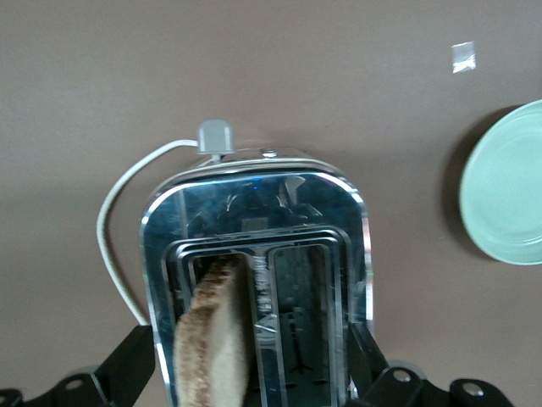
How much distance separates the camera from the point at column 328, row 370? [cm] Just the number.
24.1

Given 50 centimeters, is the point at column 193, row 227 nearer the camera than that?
yes

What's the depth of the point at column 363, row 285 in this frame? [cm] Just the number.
22.2

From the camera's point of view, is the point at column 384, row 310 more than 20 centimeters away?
yes

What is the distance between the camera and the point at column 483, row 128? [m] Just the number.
0.386

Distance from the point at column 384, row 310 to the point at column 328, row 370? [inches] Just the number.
8.7

